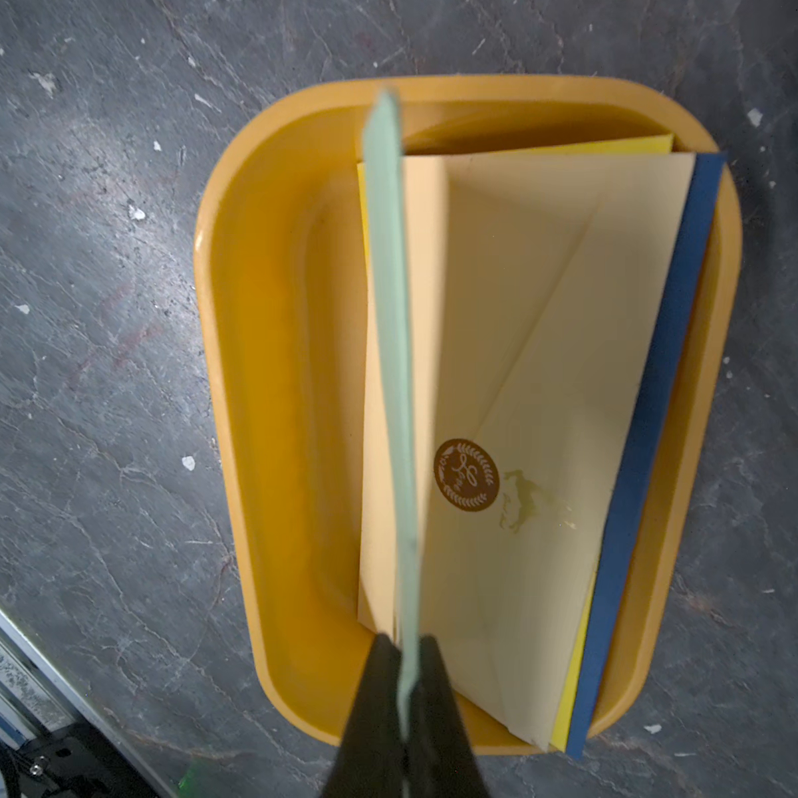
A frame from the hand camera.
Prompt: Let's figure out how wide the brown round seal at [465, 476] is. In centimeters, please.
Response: 2.8cm

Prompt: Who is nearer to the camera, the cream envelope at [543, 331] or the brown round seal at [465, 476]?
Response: the cream envelope

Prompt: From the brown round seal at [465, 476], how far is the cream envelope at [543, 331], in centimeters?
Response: 6.1cm

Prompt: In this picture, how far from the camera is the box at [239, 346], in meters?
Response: 0.157m

